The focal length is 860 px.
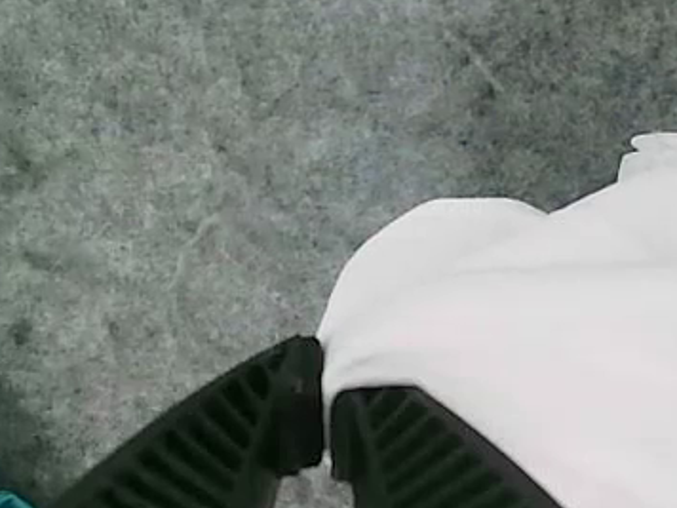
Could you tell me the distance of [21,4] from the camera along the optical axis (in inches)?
9.35

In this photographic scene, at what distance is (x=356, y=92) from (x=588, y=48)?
6.3 cm

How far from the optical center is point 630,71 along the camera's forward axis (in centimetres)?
22.8

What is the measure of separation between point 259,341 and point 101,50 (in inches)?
3.67

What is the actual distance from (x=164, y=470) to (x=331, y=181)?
146 mm

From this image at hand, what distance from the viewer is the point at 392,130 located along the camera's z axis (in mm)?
236

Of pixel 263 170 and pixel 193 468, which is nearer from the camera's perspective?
pixel 193 468

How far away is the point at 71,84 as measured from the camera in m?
0.241

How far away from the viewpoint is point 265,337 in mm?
254

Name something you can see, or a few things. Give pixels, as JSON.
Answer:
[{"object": "white shirt", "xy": [672, 377]}]

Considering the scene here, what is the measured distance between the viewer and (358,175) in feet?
0.786

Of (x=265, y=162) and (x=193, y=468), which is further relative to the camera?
(x=265, y=162)

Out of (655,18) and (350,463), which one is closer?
(350,463)

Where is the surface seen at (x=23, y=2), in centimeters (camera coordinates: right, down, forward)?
(-8.6, -6.9, 23.7)

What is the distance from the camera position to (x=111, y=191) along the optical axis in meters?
0.247

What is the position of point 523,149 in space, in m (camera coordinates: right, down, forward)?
(0.051, -0.029, 0.235)

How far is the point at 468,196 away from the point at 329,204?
0.127 feet

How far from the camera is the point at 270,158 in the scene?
0.790 feet
